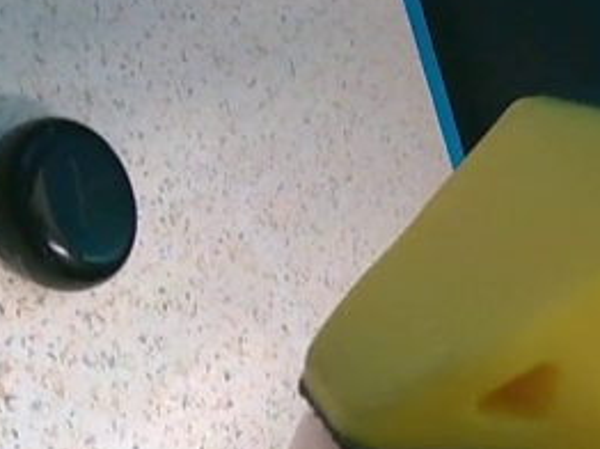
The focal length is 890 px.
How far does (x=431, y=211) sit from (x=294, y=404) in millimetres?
289

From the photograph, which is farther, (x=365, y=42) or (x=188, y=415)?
(x=365, y=42)

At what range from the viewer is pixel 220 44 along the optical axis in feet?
1.242

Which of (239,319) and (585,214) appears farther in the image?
(239,319)

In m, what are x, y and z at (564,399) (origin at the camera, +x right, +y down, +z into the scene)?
(0.020, 0.013, 0.065)

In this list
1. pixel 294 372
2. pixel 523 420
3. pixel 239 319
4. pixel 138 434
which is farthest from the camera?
pixel 294 372

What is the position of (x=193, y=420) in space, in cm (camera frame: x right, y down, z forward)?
(-3.6, 6.7, 30.2)

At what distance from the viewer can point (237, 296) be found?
0.344 meters

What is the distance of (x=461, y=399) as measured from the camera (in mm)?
65

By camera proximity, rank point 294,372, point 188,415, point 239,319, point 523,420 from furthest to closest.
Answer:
point 294,372, point 239,319, point 188,415, point 523,420

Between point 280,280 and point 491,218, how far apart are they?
302mm

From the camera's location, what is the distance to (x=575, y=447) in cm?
6.6

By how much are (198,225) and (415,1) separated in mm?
381

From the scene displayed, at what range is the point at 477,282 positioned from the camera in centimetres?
7.0

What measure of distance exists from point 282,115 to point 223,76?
4.6cm

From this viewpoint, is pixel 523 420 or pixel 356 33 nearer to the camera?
pixel 523 420

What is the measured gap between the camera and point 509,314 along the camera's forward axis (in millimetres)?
64

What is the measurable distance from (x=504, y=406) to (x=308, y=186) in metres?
0.355

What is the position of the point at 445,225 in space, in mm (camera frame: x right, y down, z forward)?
(13, 0, 80)

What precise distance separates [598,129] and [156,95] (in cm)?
26.8

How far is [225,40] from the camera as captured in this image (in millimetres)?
381

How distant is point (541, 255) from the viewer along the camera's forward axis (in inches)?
2.64

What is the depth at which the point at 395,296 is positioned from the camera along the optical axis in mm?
77
